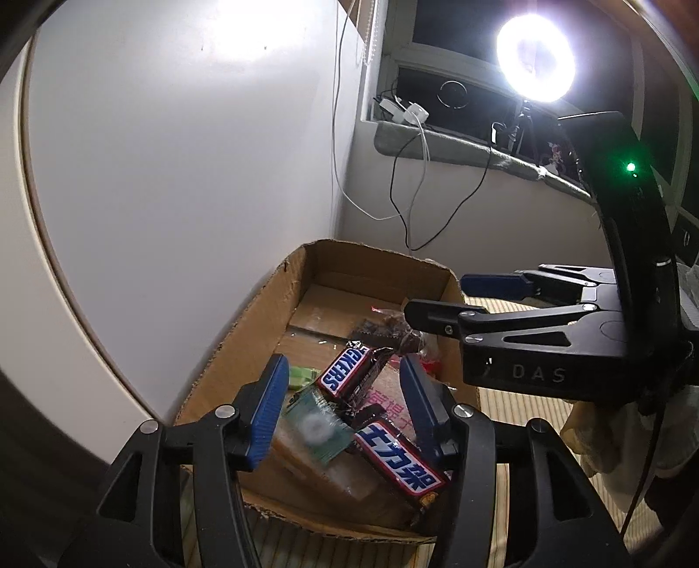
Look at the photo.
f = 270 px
Could you estimate how far the snack-filled cardboard box @ (262, 315) is from the camera? Answer in centimetres. A rough figure will do. Number only.
Answer:
22
I'm trying to figure out if point (235, 309) or point (118, 250) is closer to the camera. Which?
Answer:
point (118, 250)
Is point (519, 222) at less than 100 cm from the camera?
Answer:
yes
Is point (395, 126) or point (492, 258) the nearer one?
Answer:
point (395, 126)
distance camera point (520, 203)
Answer in centimetres. A rough figure will do. Number only.
Answer:
55
please estimate depth for point (454, 315)
Answer in centimetres. A rough figure will do. Number only.
Answer:
13
